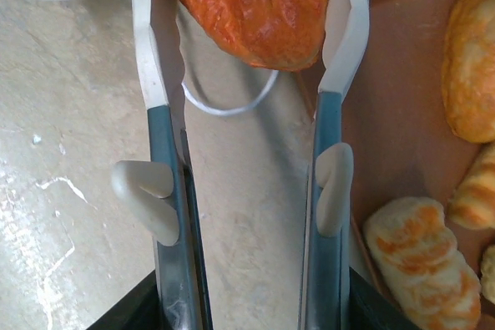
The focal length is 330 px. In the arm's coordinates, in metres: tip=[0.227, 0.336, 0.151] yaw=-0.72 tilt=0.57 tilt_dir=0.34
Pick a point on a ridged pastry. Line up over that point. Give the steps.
Ridged pastry: at (429, 278)
Where the gripper would land: (252, 280)
Offset right in the image ≈ 0.167 m
Offset up in the image ≈ -0.048 m
Image right, in the arm's axes = (cos(yaw), sin(yaw)) = (cos(-0.72), sin(-0.72)) = (0.752, -0.659)
Image up, in the arm's axes = (-sin(yaw), cos(yaw)) = (0.659, 0.752)
Move = offset right × image right + offset up × image up = 0.167 × (0.752, -0.659) + (-0.048) × (0.659, 0.752) = (0.094, -0.146) m
New position = tip + move = (0.227, 0.336) + (0.094, -0.146) = (0.321, 0.190) m
Length of the move = √(0.094² + (-0.146)²) = 0.174 m
Lined up before the move (within 0.02 m)? 0.174 ≥ 0.02, so no
